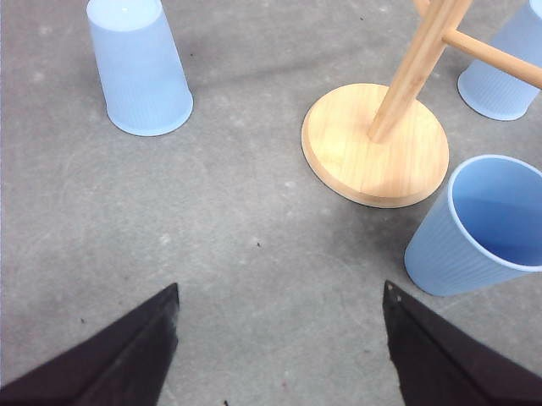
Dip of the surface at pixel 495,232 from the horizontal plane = 81°
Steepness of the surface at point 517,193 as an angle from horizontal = 82°
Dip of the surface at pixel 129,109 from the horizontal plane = 82°
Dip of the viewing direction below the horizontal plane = 61°
